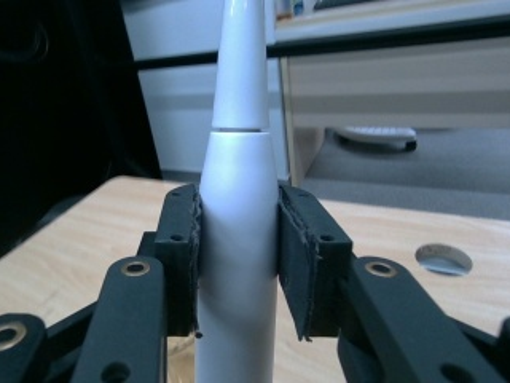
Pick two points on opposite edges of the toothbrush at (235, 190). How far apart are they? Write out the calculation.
Real span: about 2.3 cm
Edge pixels: (199, 190), (277, 192)
Span in pixels = sqrt((277 - 199)^2 + (192 - 190)^2) = 78 px
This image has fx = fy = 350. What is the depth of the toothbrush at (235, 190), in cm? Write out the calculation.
Depth = focal length * real span / span in pixels = 350 * 2.3 / 78 = 10.3 cm
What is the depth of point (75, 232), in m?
0.54
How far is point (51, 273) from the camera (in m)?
0.46
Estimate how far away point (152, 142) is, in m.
1.62
